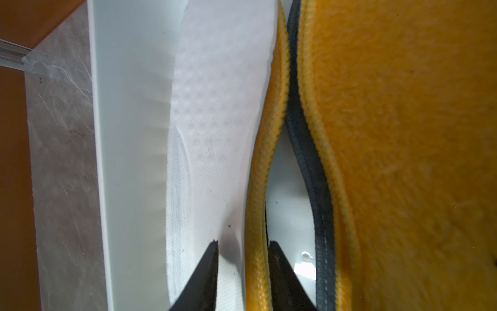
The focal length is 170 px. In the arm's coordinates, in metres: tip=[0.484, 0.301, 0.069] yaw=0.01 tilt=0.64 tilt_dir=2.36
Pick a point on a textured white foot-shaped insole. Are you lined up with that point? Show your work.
Textured white foot-shaped insole: pixel (228, 29)
Spot straight below the gripper: (244, 251)
Error right in the image ≈ -0.013 m
Error up in the image ≈ 0.116 m
Image right, in the arm's axes = (cos(yaw), sin(yaw)) = (cos(0.01), sin(0.01)) = (1.000, 0.010)
Image up, in the arm's axes = (-sin(yaw), cos(yaw)) = (-0.010, 1.000)
Move = error right × image right + error up × image up = -0.013 × (1.000, 0.010) + 0.116 × (-0.010, 1.000) = (-0.014, 0.116) m
New position = tip + move = (0.484, 0.301) + (-0.014, 0.116) = (0.470, 0.417) m
Length of the move = √((-0.014)² + 0.116²) = 0.117 m
Lined up (within 0.02 m)? 0.117 ≥ 0.02, so no
